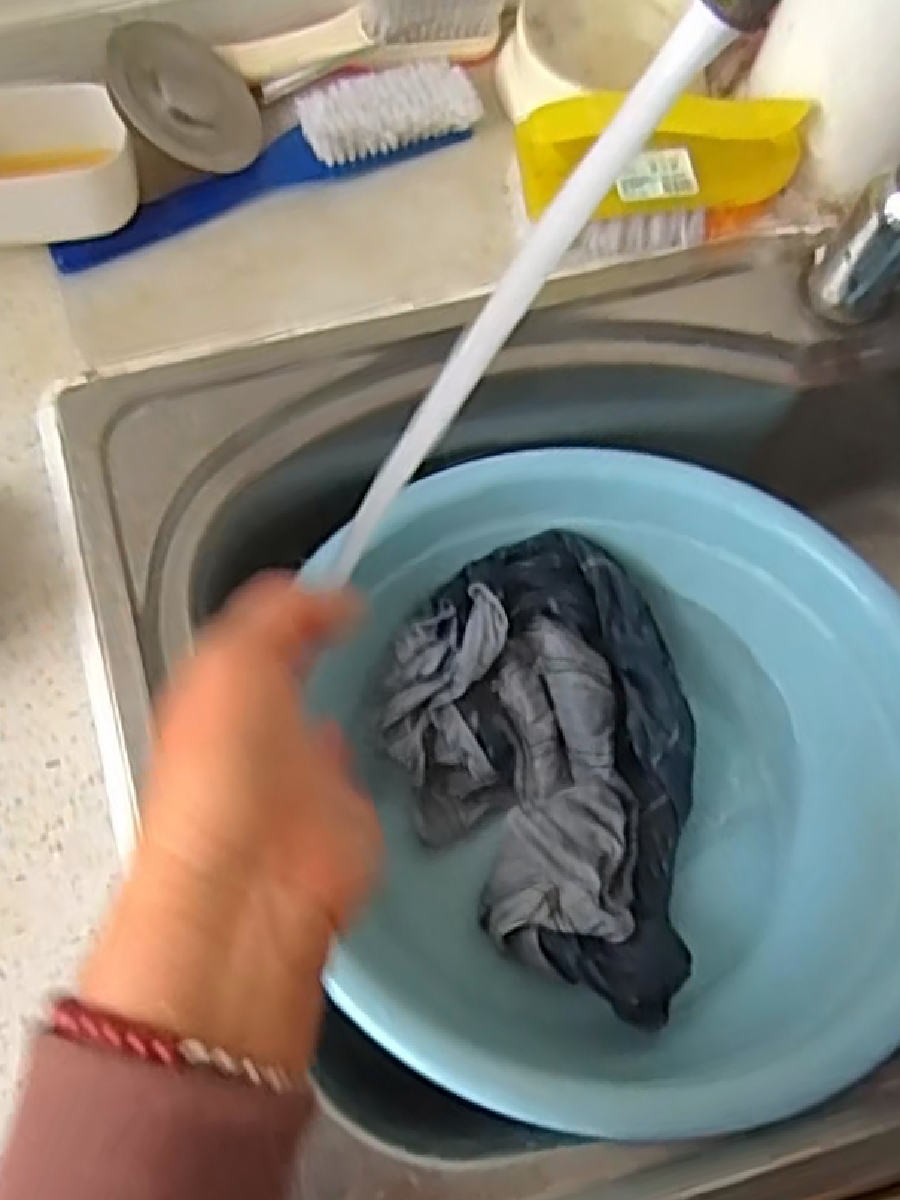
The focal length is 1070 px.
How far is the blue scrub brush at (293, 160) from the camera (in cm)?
56.0
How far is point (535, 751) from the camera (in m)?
0.556
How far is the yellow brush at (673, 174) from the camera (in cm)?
53.9
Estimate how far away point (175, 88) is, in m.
0.538
